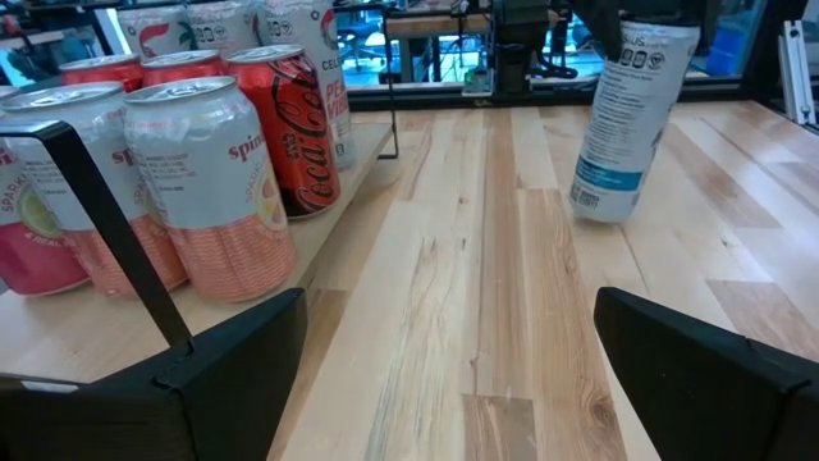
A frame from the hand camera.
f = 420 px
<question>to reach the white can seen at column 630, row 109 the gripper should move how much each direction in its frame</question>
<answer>154 millimetres right, 39 millimetres up, 231 millimetres forward</answer>
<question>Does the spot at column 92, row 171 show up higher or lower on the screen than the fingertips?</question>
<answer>higher</answer>
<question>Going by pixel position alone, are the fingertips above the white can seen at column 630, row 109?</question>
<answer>no</answer>
